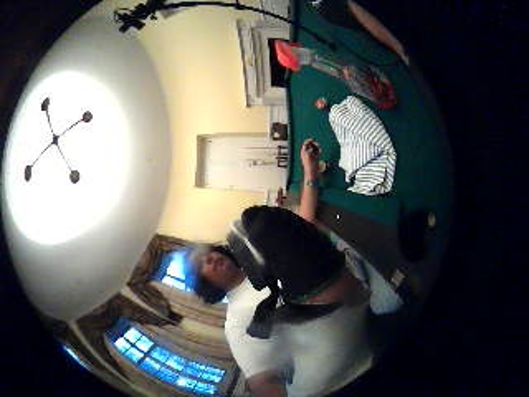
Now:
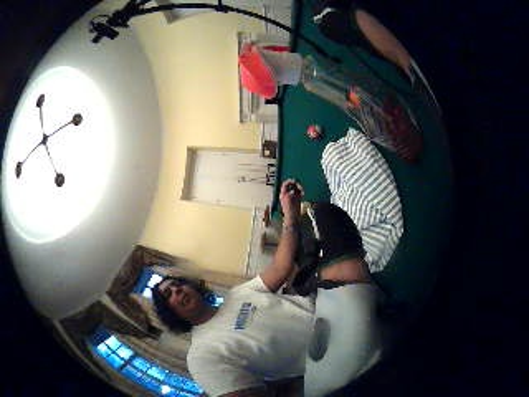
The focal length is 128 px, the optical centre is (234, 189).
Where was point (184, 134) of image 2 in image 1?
[193, 124]
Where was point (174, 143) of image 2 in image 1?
[184, 133]
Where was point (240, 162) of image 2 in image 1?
[250, 146]
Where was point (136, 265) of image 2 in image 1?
[155, 253]
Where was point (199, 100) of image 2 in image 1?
[204, 88]
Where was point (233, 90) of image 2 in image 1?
[238, 76]
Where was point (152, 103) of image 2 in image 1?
[158, 96]
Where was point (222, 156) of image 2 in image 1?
[232, 141]
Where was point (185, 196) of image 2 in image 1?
[199, 183]
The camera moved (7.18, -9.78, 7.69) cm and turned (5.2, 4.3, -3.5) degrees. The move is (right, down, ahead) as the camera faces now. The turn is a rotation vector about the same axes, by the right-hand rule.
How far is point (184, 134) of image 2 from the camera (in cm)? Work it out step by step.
In image 1: (193, 124)
Lens distortion: too large to triangulate
Estimated depth ≈ 309.1 cm
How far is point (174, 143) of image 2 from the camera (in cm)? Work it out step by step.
In image 1: (184, 133)
Lens distortion: too large to triangulate
Estimated depth ≈ 326.2 cm
